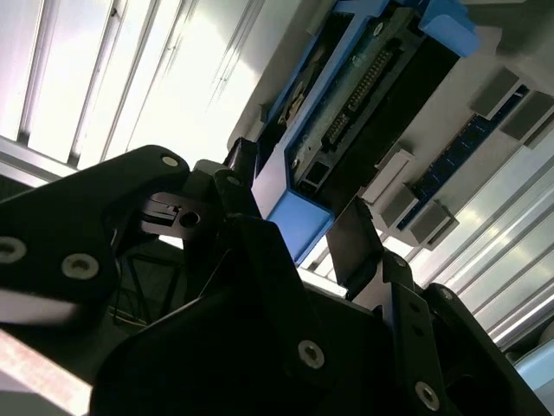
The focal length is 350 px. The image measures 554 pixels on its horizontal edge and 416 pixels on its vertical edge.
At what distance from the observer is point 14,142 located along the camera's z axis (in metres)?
0.28

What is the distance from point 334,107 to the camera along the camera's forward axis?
0.12m

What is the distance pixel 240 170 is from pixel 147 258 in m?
1.28

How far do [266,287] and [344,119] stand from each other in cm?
6.8

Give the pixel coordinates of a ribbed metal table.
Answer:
[86,70]

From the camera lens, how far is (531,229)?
0.33 metres

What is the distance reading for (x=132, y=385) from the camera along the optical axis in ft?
0.18

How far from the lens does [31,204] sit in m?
0.07

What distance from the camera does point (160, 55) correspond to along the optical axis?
24.8cm

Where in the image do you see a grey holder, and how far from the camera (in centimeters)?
(485, 113), 24.6 centimeters

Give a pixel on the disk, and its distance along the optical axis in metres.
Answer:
(406, 77), 0.108 metres

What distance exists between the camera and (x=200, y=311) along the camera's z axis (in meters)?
0.07

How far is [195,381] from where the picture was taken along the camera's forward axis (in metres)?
0.06

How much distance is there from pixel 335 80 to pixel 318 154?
3.7 cm

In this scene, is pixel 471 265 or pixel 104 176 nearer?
pixel 104 176

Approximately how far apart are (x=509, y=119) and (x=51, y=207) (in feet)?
1.02

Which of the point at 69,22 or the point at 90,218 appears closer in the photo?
the point at 90,218

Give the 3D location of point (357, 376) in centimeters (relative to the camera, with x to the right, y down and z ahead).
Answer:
(1.8, 3.7, 7.3)

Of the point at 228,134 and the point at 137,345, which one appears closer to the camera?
the point at 137,345

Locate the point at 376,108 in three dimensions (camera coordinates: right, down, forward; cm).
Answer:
(3.3, -3.2, 11.3)
